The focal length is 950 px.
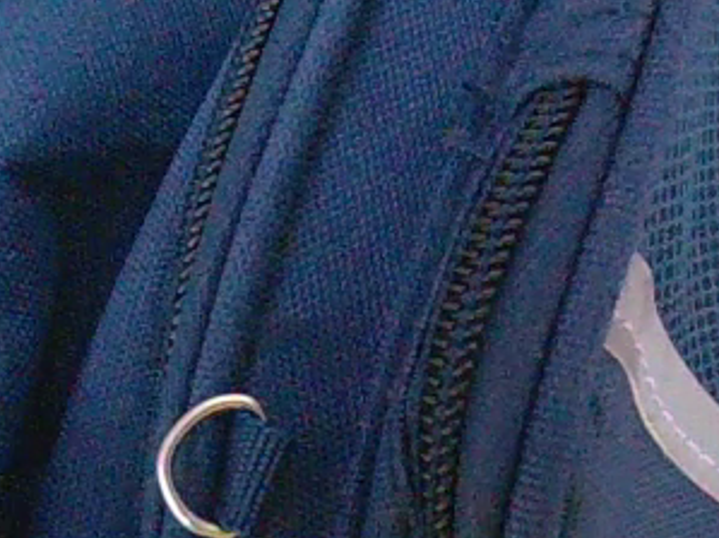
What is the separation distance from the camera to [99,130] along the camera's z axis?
143 millimetres

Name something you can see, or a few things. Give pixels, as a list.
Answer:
- small silver metal D-ring (208, 464)

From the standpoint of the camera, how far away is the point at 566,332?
0.078 metres

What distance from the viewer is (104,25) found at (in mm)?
145

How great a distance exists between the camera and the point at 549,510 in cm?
7.8

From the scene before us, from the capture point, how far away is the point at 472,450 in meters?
0.081

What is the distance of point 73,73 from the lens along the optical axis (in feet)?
0.464

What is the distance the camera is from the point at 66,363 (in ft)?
0.455

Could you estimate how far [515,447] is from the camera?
0.080 m
